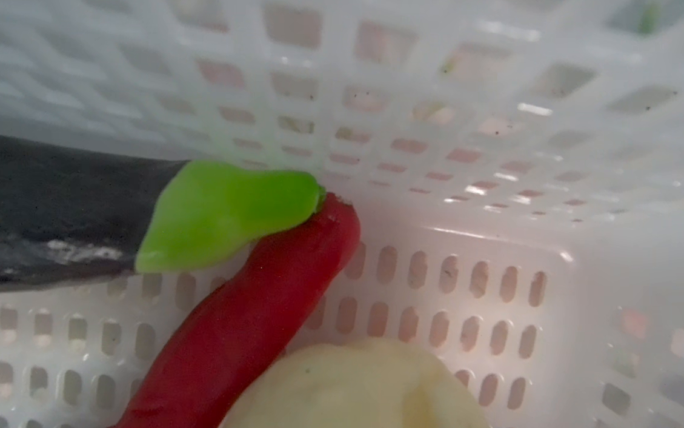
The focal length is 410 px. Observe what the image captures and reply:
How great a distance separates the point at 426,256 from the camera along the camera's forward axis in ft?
0.417

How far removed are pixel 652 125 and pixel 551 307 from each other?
9.0cm

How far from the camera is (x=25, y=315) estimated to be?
0.123 meters

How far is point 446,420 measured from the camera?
0.078m

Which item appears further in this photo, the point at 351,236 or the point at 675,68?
the point at 351,236

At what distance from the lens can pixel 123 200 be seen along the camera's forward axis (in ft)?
0.283

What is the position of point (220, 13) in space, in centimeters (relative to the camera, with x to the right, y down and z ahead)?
(-1.3, -2.1, 4.5)

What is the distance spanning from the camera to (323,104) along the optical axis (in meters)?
0.062

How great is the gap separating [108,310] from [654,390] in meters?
0.152

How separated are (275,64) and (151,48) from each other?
16 mm

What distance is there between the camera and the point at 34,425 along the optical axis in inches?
4.97

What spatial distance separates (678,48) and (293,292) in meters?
0.085

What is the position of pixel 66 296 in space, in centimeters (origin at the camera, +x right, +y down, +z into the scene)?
(-8.2, 2.3, 12.3)

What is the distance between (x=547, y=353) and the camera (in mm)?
132

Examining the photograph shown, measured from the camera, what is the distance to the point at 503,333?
0.131 metres

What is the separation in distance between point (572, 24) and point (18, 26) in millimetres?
66

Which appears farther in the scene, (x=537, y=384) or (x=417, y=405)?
(x=537, y=384)

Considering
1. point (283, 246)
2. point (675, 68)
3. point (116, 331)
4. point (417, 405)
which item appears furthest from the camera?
point (116, 331)

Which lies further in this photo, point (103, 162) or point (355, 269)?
point (355, 269)

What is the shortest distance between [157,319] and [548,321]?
0.123 m

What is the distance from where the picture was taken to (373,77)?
5.2cm

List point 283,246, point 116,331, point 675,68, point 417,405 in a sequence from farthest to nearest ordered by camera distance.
point 116,331, point 283,246, point 417,405, point 675,68

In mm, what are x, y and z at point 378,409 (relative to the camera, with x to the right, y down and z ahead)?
(7, 34, 76)
